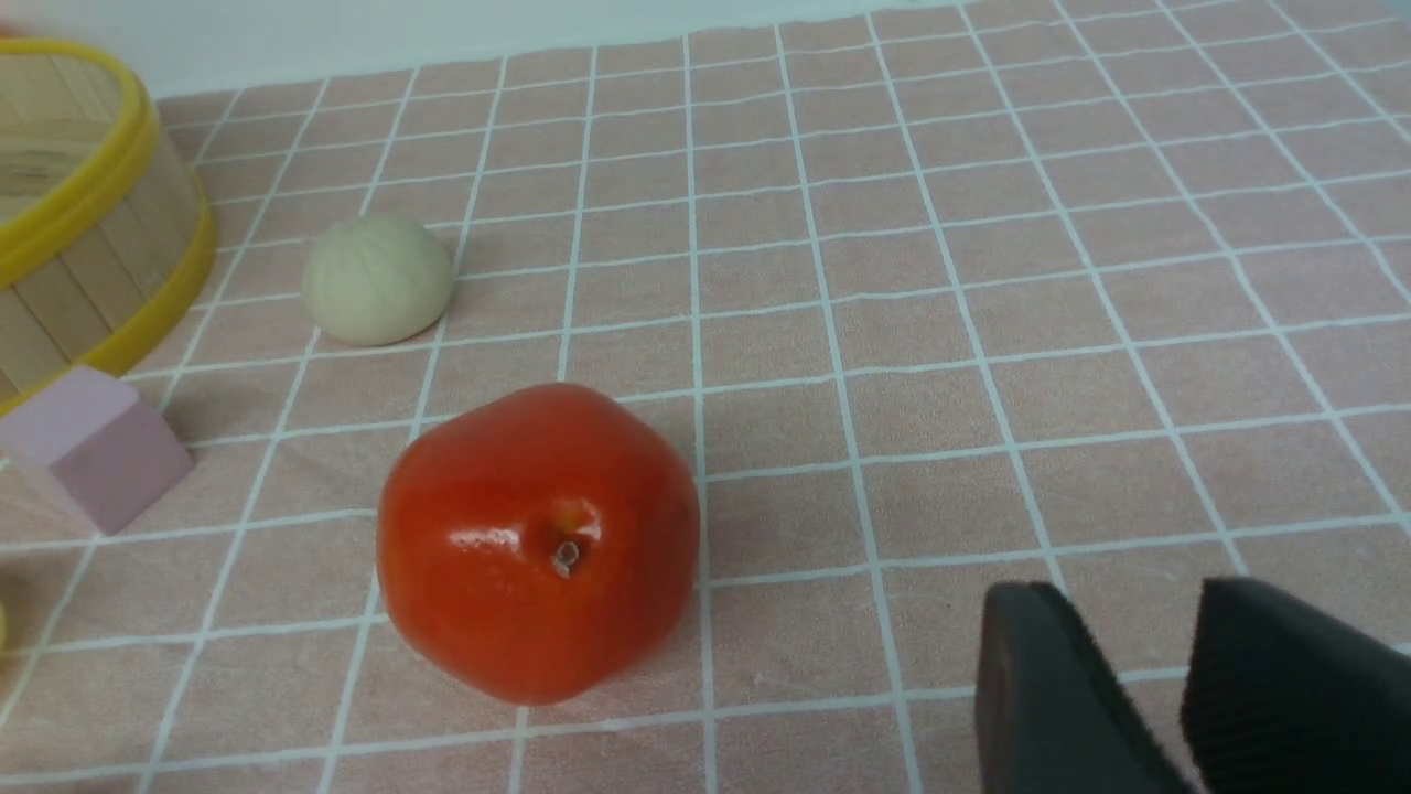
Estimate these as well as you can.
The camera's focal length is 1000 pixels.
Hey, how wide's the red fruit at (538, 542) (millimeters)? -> The physical width of the red fruit at (538, 542) comes out to 78 mm.
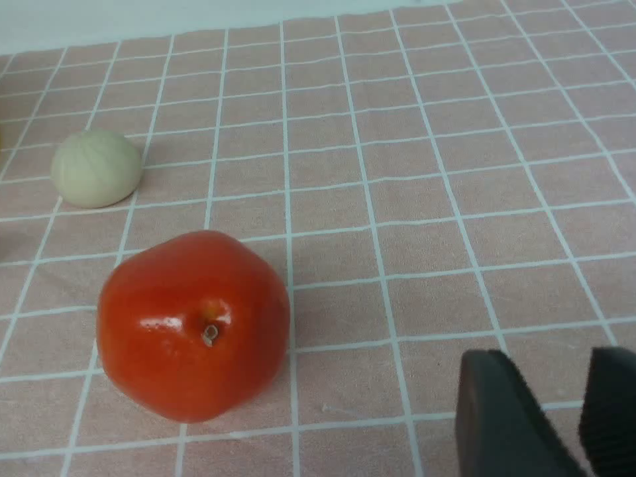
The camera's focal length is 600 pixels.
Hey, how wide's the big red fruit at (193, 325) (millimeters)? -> The physical width of the big red fruit at (193, 325) comes out to 78 mm.
